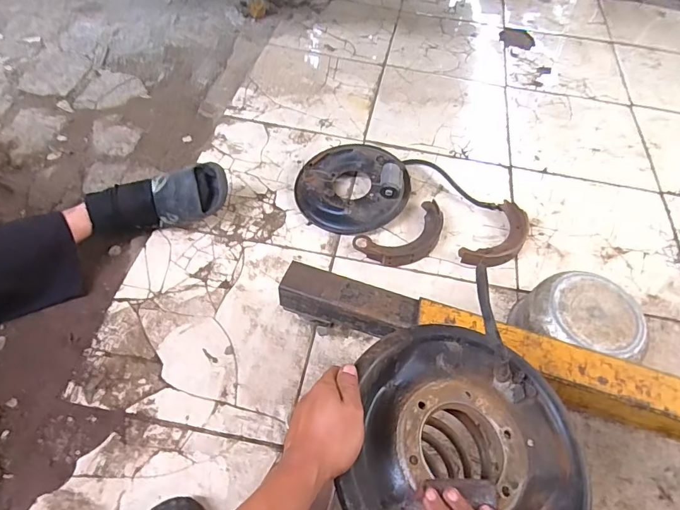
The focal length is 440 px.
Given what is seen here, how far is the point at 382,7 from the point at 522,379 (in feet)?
5.090

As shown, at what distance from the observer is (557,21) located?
1661 millimetres

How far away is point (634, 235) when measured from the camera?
1.043 meters

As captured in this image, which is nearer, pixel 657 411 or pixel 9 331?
pixel 657 411

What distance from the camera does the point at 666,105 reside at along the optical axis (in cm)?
136.2

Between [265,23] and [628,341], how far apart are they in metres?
1.426

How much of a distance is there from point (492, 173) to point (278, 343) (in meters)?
0.716

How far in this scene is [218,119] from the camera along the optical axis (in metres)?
1.219

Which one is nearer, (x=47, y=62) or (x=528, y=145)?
(x=528, y=145)

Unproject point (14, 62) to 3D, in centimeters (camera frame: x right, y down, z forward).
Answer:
(-96.4, -57.2, 134.6)

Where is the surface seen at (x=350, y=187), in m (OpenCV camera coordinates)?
(0.027, -0.168, 1.094)

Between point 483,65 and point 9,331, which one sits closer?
point 9,331

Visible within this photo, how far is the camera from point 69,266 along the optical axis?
34.45 inches

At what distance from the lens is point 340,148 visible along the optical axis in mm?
1109

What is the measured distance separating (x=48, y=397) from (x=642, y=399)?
3.122 feet

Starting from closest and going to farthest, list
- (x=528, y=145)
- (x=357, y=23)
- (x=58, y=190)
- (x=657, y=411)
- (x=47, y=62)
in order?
(x=657, y=411)
(x=58, y=190)
(x=528, y=145)
(x=47, y=62)
(x=357, y=23)

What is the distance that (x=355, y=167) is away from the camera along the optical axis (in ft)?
3.577

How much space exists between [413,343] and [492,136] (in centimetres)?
92.3

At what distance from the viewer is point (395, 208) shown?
102.0cm

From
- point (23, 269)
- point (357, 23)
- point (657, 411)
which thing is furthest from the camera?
point (357, 23)

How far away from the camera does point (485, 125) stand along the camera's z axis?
1.272 meters

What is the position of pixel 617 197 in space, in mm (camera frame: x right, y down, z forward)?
(720, -148, 1118)

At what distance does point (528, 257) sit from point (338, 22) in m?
1.098
